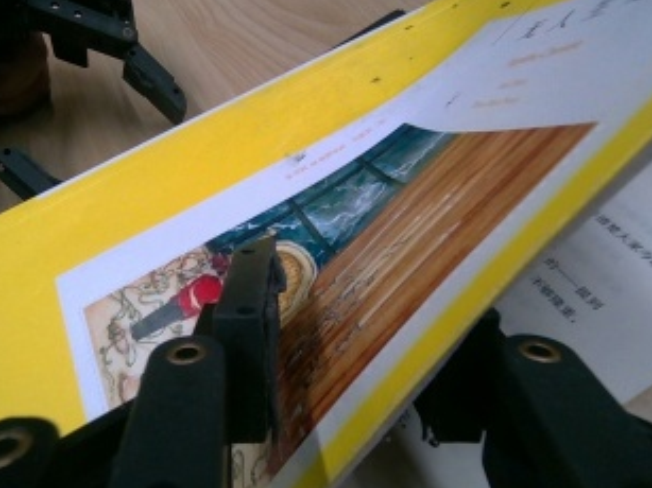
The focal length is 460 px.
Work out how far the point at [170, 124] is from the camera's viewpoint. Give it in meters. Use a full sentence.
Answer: In this image, the depth of the point at [170, 124] is roughly 0.248 meters.
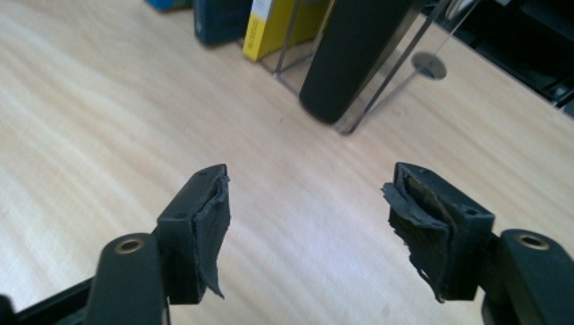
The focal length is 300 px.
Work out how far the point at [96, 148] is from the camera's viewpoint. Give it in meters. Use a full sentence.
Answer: In this image, the depth of the point at [96, 148] is roughly 0.181 meters.
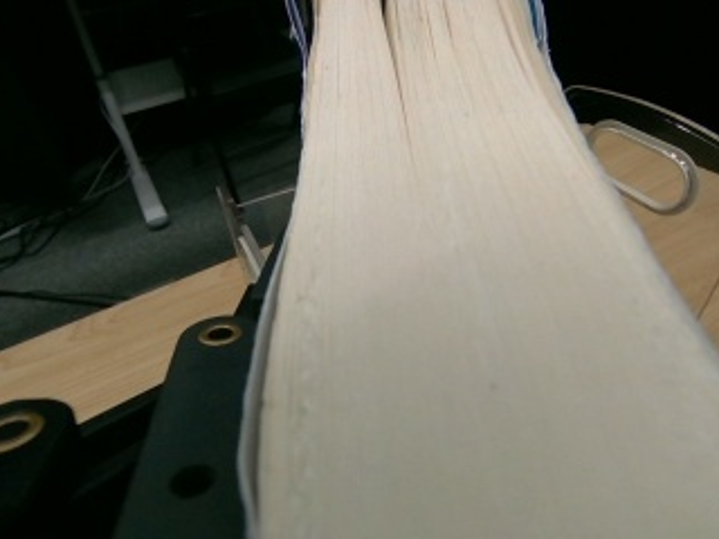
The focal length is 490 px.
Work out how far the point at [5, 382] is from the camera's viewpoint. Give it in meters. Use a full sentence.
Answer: In this image, the depth of the point at [5, 382] is roughly 0.346 meters.
